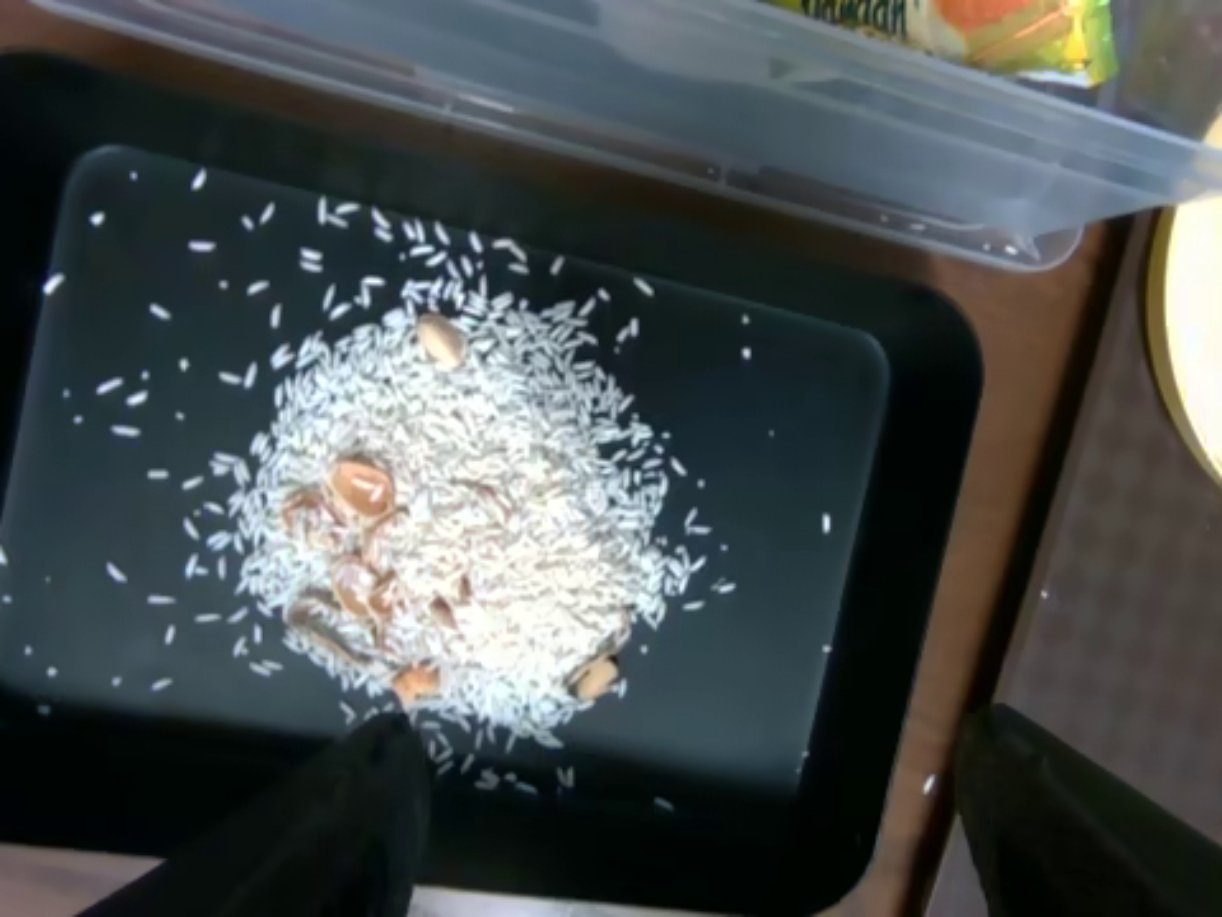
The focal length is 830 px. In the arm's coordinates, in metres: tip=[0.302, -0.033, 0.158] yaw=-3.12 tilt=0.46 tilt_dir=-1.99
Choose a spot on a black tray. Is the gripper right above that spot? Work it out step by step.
Black tray: pixel (884, 635)
Where the gripper would land: (570, 544)
Offset right in the picture ≈ 0.096 m
Offset up in the picture ≈ -0.028 m
Picture right, in the arm's axes = (cos(yaw), sin(yaw)) = (cos(-3.12), sin(-3.12)) = (-1.000, -0.022)
Picture up, in the arm's axes = (-sin(yaw), cos(yaw)) = (0.022, -1.000)
Move = offset right · picture right + offset up · picture up = 0.096 · (-1.000, -0.022) + (-0.028) · (0.022, -1.000) = (-0.097, 0.026) m
New position = tip + move = (0.302, -0.033) + (-0.097, 0.026) = (0.205, -0.007) m
Distance to move = √((-0.097)² + 0.026²) = 0.100 m
Lined up (within 0.02 m)? 0.100 ≥ 0.02, so no
